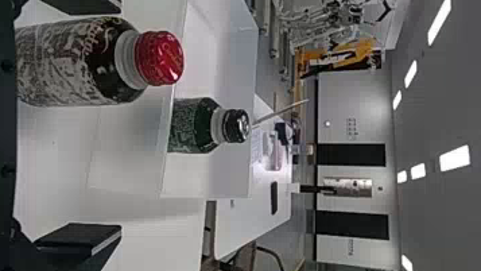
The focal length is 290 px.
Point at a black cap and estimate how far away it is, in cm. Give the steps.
Pixel: (236, 127)
Edge pixels: (236, 109), (236, 142)
Span in the image = 142 - 109 = 33 px
True span: about 3.3 cm
Distance = focal length * true span / span in the image = 290 * 3.3 / 33 = 29.0 cm
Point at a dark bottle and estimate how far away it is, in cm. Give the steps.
Pixel: (206, 126)
Edge pixels: (209, 99), (209, 151)
Span in the image = 151 - 99 = 52 px
True span: about 5.5 cm
Distance = focal length * true span / span in the image = 290 * 5.5 / 52 = 30.7 cm
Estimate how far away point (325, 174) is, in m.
6.990
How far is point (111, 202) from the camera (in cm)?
31.4
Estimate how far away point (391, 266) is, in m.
6.606
